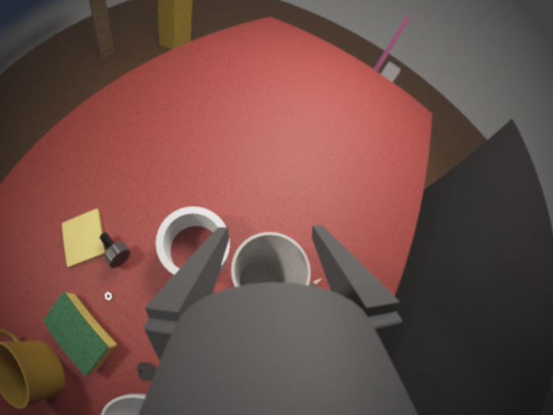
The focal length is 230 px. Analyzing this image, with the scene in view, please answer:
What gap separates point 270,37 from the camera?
2.106ft

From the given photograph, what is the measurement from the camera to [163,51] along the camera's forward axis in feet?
5.601

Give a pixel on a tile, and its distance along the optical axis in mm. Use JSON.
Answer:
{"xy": [83, 239], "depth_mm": 264}

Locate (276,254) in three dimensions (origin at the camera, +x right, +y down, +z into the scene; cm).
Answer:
(0.0, 6.0, 28.8)

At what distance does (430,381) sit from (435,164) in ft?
7.095

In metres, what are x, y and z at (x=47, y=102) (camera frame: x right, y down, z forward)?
(-2.065, -0.932, 1.177)

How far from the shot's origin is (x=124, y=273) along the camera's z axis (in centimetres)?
27.1

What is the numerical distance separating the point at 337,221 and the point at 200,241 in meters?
0.227

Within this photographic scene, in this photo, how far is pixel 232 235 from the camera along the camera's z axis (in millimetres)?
336

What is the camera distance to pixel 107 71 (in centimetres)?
145.7

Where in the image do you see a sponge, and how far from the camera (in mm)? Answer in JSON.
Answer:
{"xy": [78, 333], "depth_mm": 189}

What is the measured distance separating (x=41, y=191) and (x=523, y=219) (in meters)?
1.048

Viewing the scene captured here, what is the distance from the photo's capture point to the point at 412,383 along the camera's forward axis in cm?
37.6

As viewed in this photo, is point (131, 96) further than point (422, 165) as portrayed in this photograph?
No

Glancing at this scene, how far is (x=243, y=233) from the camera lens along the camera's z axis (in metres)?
0.342

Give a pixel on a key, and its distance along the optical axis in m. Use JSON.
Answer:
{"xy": [146, 371], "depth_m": 0.219}

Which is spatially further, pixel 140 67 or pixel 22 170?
pixel 140 67

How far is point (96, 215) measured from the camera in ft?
0.931

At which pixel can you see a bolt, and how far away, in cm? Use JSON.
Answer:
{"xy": [114, 251], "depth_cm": 24.6}

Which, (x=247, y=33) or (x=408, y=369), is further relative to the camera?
(x=247, y=33)

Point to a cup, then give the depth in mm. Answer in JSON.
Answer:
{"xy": [270, 261], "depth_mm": 310}

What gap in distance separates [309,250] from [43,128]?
2155mm
